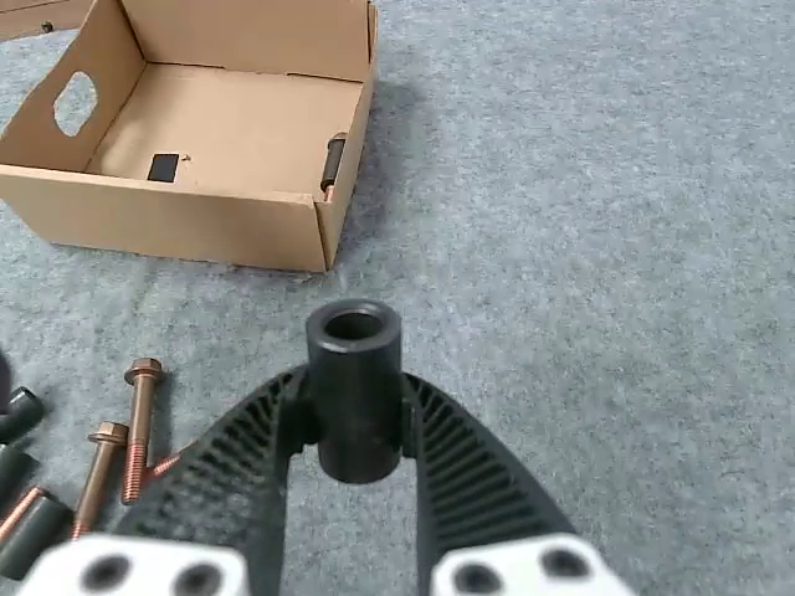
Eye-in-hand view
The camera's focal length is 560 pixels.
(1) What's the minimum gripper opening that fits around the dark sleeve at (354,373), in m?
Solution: 0.020 m.
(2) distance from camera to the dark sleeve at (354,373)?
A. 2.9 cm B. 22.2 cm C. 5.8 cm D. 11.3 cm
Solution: D. 11.3 cm
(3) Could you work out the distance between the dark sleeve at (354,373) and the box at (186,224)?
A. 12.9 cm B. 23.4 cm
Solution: B. 23.4 cm
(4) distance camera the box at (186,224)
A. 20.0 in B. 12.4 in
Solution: B. 12.4 in
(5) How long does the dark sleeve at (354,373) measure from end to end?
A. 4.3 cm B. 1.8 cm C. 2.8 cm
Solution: A. 4.3 cm
